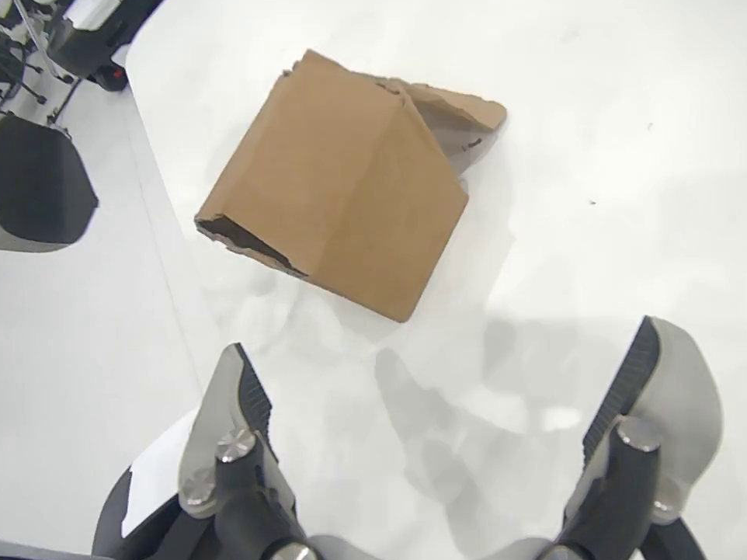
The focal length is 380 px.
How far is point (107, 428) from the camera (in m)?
1.368
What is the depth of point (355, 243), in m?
0.162
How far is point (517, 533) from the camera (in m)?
0.169
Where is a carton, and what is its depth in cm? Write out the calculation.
Location: (336, 194)
Opposite edges: (300, 278), (392, 78)
Apparent size = √((392 - 300)² + (278 - 78)²) = 220 px
Physical size ≈ 8.8 cm
Distance = focal length · physical size / apparent size = 380 · 8.8 / 220 = 15.2 cm
